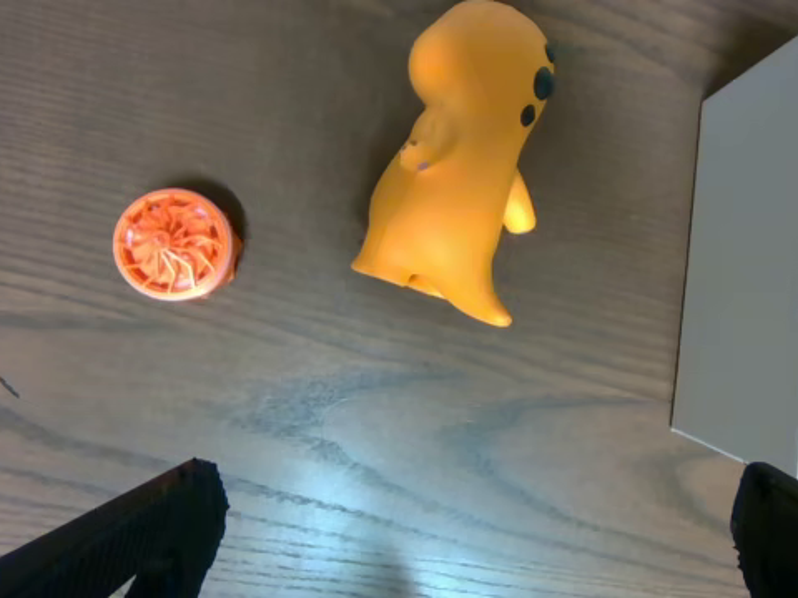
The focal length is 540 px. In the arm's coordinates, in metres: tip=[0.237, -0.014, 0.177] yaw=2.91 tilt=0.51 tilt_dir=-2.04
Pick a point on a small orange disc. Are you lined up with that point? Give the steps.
Small orange disc: pixel (177, 243)
Where the gripper would land: (421, 378)
Error right in the image ~ -0.114 m
Error up in the image ~ 0.064 m
Image right, in the arm's axes = (cos(yaw), sin(yaw)) = (cos(2.91), sin(2.91)) = (-0.973, 0.230)
Image up, in the arm's axes = (-sin(yaw), cos(yaw)) = (-0.230, -0.973)
Move = error right * image right + error up * image up = -0.114 * (-0.973, 0.230) + 0.064 * (-0.230, -0.973) = (0.096, -0.088) m
New position = tip + move = (0.237, -0.014) + (0.096, -0.088) = (0.333, -0.102) m
Distance to move = sqrt(0.096**2 + (-0.088)**2) = 0.130 m
Lined up (within 0.02 m)? 0.130 >= 0.02, so no
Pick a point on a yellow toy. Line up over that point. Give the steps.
Yellow toy: pixel (451, 193)
Where the gripper would land: (421, 378)
Error right in the image ~ 0.007 m
Error up in the image ~ 0.082 m
Image right, in the arm's axes = (cos(yaw), sin(yaw)) = (cos(2.91), sin(2.91)) = (-0.973, 0.230)
Image up, in the arm's axes = (-sin(yaw), cos(yaw)) = (-0.230, -0.973)
Move = error right * image right + error up * image up = 0.007 * (-0.973, 0.230) + 0.082 * (-0.230, -0.973) = (-0.026, -0.078) m
New position = tip + move = (0.237, -0.014) + (-0.026, -0.078) = (0.211, -0.092) m
Distance to move = sqrt((-0.026)**2 + (-0.078)**2) = 0.082 m
Lined up already (within 0.02 m)? 0.082 >= 0.02, so no
